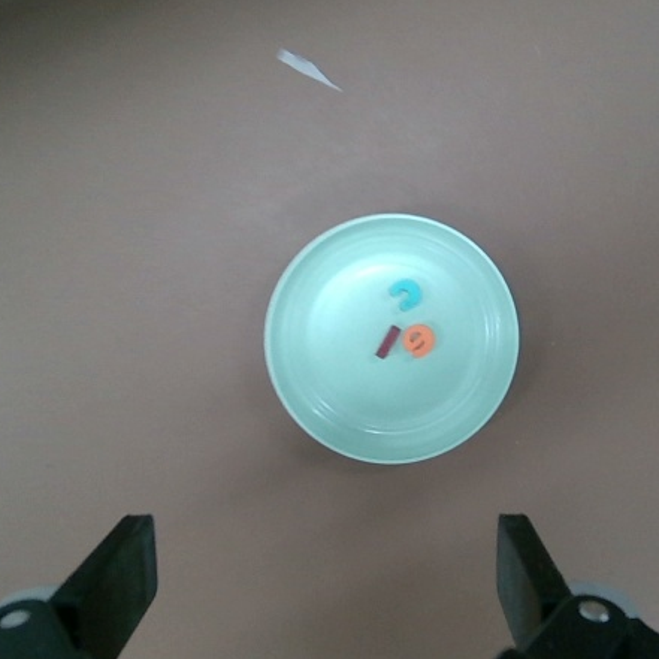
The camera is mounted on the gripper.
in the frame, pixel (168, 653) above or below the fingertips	Below
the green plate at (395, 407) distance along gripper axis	12.1 inches
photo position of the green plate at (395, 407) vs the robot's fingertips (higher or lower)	Higher
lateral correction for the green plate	Right
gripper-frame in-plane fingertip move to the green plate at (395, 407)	Right: 1.4 inches, then down: 1.8 inches
